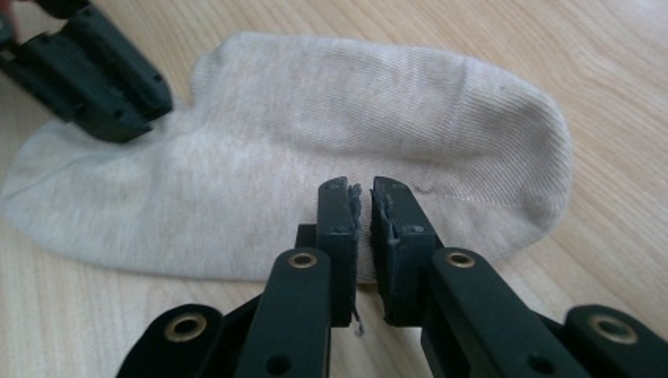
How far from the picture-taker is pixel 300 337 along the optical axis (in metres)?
0.05

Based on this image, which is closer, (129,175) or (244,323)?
(244,323)

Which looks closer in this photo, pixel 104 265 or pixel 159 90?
pixel 104 265

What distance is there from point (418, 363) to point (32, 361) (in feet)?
0.38

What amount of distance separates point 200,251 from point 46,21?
0.581 ft

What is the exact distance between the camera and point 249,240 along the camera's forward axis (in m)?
0.10

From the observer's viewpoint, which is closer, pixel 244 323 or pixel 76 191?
pixel 244 323

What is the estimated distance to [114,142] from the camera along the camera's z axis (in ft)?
0.40

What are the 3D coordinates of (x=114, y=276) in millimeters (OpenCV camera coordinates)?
(-71, 28, 111)

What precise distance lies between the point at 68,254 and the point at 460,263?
11.4cm

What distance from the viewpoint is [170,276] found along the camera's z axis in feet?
0.35

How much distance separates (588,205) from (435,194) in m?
0.06

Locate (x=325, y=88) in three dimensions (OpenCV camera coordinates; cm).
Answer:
(-0.2, -3.3, 11.3)

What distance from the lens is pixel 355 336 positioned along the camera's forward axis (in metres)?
0.10

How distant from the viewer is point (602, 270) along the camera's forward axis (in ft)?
0.33

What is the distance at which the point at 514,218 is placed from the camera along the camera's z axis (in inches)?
3.63

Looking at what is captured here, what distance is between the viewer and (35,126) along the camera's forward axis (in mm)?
146

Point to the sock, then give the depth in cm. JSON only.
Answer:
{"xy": [314, 118], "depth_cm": 10.6}
